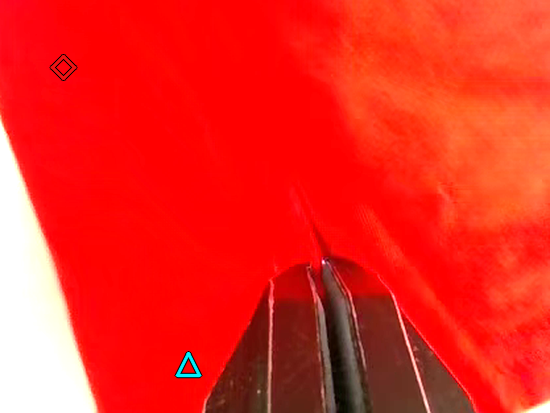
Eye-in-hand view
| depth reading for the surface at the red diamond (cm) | 9 |
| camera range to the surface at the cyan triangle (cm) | 9 |
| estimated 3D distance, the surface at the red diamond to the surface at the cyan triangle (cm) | 6 |
